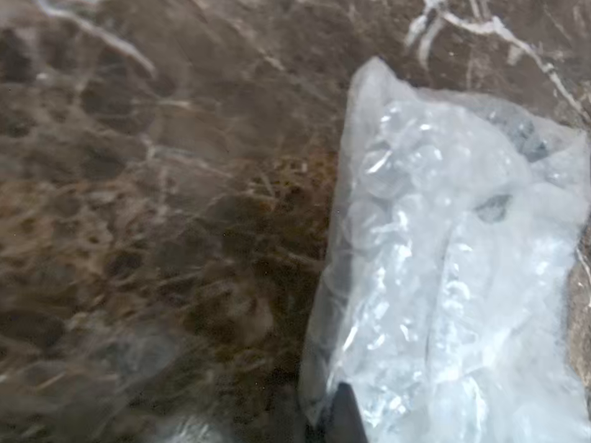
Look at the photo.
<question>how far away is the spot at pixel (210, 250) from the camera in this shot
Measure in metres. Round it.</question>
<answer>0.11 metres</answer>
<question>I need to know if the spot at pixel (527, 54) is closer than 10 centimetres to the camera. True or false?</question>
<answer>false</answer>
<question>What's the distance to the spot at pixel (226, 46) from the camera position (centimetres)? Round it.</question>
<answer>11 centimetres</answer>
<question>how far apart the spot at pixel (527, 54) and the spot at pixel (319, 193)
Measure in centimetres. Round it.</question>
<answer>14 centimetres</answer>
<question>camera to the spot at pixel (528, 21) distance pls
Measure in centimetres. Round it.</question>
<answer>19 centimetres</answer>
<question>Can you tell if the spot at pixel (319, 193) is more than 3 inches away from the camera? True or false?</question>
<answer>true</answer>
